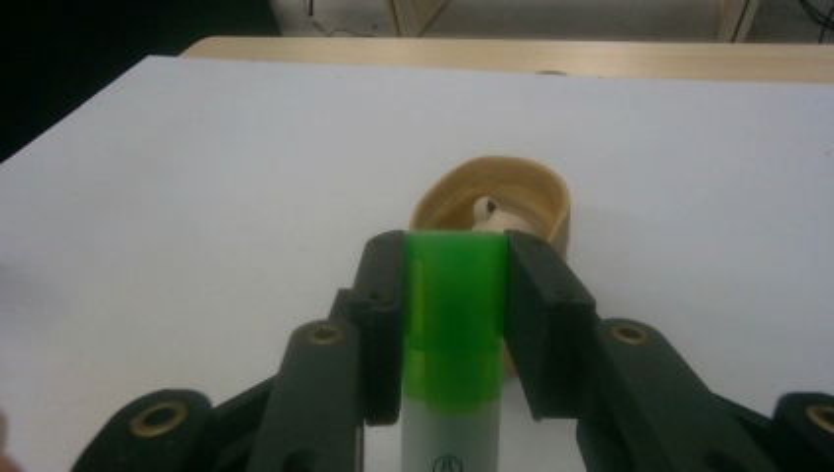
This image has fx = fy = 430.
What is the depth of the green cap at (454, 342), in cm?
9.4
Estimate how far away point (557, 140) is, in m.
0.328
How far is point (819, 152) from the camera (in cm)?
27.3
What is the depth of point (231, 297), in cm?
29.6
